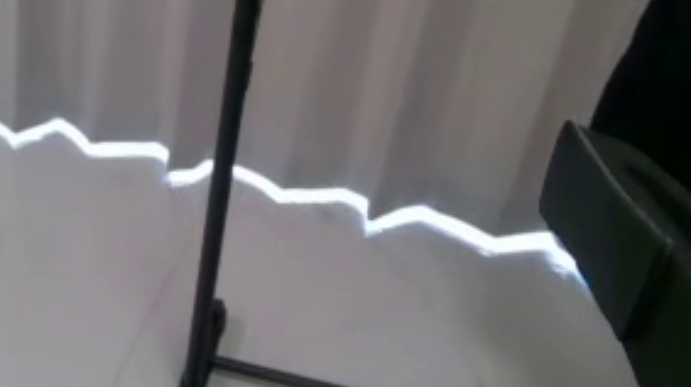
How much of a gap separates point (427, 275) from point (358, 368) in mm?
295

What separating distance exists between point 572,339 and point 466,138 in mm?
408

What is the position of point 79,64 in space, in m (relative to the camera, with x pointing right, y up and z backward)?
(-0.542, 0.265, -1.568)

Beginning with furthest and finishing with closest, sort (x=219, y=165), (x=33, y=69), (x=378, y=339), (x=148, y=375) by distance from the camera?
(x=33, y=69)
(x=378, y=339)
(x=148, y=375)
(x=219, y=165)

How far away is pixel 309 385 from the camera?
121.1cm

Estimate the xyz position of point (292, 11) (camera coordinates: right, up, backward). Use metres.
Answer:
(-0.098, 0.337, -1.478)

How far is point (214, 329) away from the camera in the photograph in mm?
1241

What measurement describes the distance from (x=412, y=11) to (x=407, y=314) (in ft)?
1.755

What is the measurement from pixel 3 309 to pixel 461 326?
0.762 m

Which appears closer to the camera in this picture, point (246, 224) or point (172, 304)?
point (172, 304)

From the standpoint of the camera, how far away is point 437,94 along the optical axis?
1555mm

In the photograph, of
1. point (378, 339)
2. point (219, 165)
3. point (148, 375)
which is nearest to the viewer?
point (219, 165)

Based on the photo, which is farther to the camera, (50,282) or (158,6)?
(158,6)

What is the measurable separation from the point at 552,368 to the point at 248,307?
0.499m

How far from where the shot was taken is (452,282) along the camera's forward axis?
4.984ft

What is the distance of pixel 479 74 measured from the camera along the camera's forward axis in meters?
1.540

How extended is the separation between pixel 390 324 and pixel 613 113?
1.833 ft

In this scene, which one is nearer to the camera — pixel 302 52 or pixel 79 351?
pixel 79 351

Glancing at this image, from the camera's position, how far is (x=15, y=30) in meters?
1.492

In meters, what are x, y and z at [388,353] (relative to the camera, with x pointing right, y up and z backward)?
(0.063, -0.256, -1.321)

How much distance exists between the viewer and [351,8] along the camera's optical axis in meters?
1.475

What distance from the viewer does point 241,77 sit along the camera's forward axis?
87.9 cm

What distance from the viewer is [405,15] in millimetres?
1474
